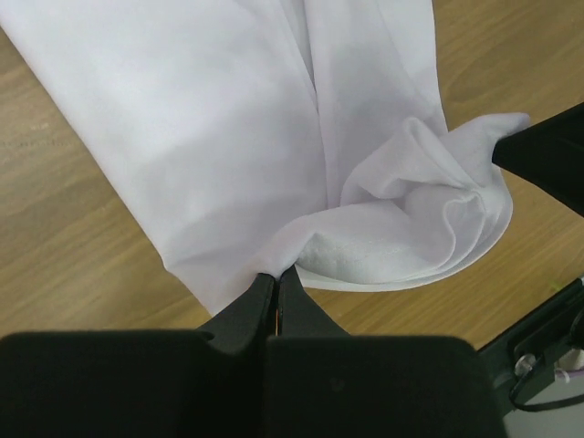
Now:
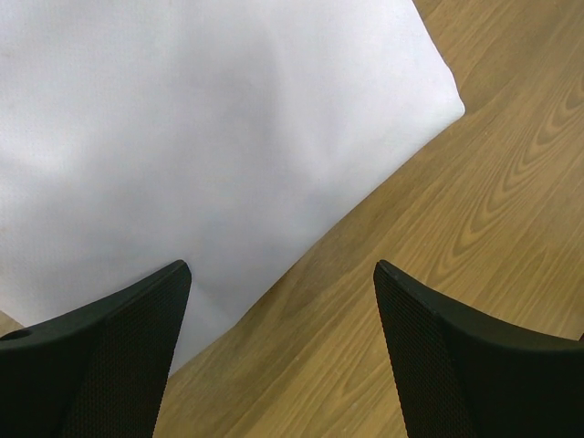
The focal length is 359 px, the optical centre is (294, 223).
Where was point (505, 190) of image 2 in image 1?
hidden
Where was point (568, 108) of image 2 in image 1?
hidden
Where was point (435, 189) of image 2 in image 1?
hidden
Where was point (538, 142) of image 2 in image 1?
hidden
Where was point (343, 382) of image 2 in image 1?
hidden
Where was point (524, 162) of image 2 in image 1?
hidden
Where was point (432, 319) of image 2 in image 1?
on the gripper
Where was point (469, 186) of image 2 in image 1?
hidden
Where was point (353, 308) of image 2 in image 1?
hidden
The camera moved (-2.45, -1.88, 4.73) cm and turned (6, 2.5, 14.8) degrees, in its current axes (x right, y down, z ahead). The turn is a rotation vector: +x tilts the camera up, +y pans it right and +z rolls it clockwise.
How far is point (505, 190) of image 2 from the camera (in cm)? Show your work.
Same point in image 1: hidden, so can't triangulate
Estimated depth ≈ 24.5 cm
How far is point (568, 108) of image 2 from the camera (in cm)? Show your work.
Same point in image 1: hidden, so can't triangulate
Estimated depth ≈ 26.5 cm
